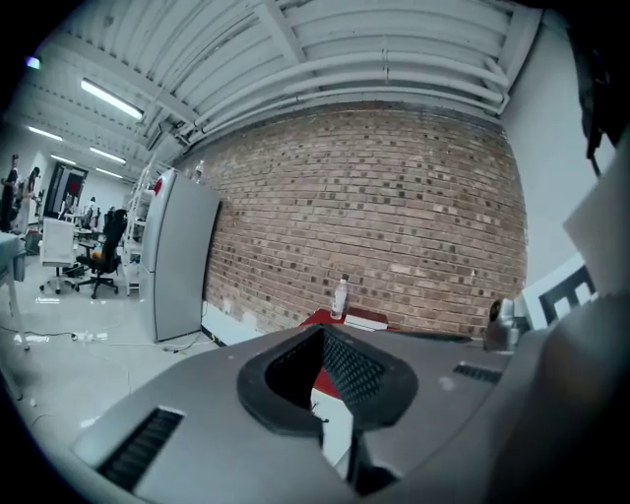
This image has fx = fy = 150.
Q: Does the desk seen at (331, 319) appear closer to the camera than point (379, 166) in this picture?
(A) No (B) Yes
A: B
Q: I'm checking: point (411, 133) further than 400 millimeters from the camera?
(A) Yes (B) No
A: A
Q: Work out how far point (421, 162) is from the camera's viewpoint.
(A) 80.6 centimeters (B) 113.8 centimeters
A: A
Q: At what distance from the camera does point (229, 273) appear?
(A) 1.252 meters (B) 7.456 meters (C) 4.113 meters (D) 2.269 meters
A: A
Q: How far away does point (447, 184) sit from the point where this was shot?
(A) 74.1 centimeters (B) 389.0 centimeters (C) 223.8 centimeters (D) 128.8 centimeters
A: A
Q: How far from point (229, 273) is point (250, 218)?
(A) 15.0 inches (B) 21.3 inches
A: B
